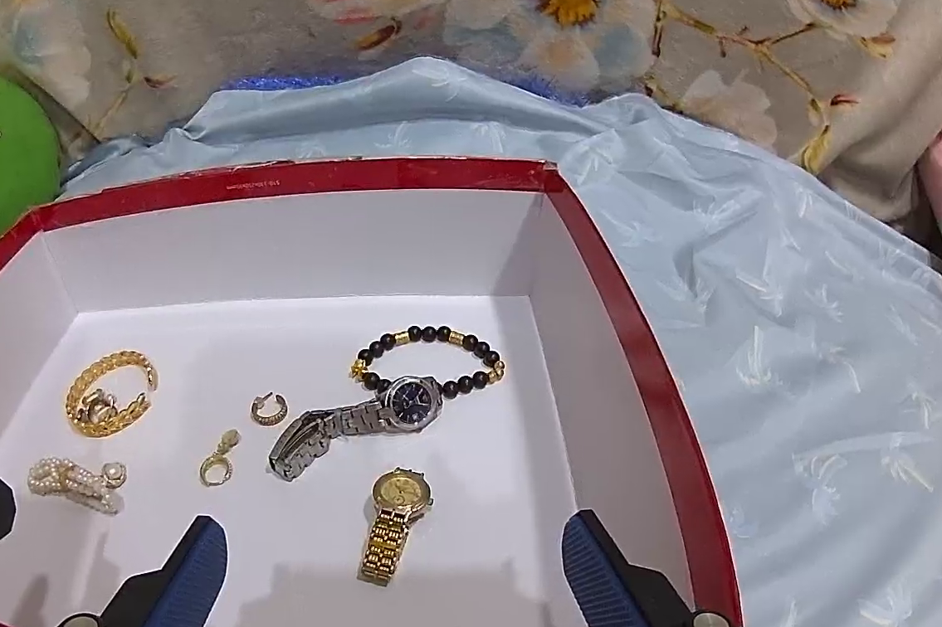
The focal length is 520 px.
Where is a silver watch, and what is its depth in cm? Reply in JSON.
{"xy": [412, 404], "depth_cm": 23.6}
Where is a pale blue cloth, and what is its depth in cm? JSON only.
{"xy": [813, 400], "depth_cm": 23.8}
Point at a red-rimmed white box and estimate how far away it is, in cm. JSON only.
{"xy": [251, 280], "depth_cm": 30.3}
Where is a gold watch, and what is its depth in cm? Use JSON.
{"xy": [402, 498], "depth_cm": 20.1}
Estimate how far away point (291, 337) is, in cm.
29.3
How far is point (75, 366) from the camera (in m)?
0.288
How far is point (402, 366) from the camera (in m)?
0.274
